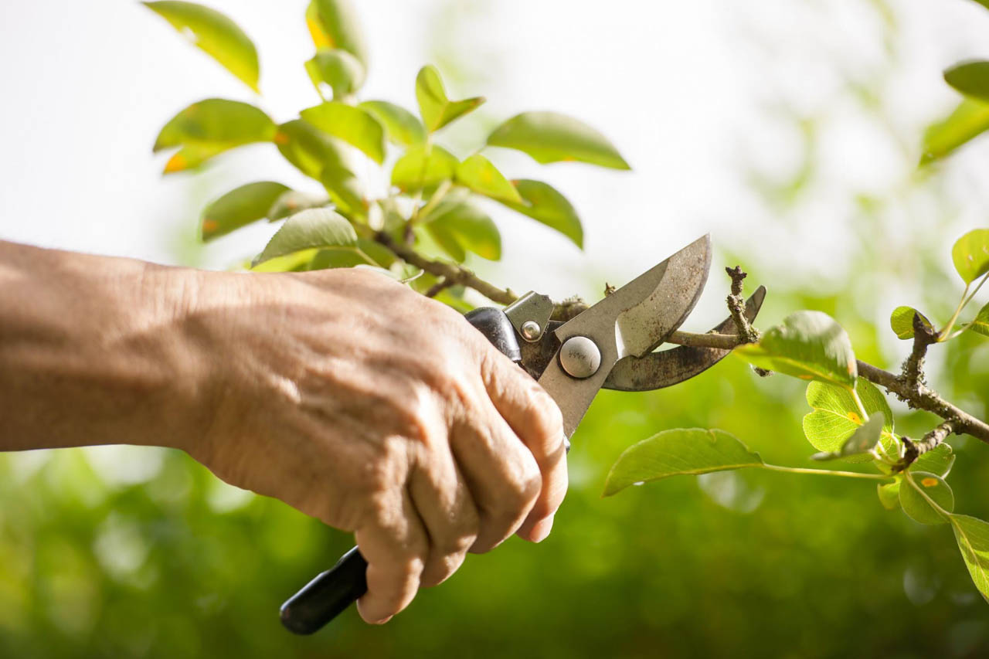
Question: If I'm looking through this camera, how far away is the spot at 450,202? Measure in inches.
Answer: 19.3 in.

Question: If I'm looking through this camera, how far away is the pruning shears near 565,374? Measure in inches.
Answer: 16.4 in.

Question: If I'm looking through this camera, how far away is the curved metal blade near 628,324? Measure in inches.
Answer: 16.2 in.

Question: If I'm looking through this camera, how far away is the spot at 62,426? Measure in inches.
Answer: 13.3 in.

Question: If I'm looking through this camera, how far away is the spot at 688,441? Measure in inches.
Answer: 14.4 in.

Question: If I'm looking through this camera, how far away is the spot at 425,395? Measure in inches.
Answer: 13.9 in.

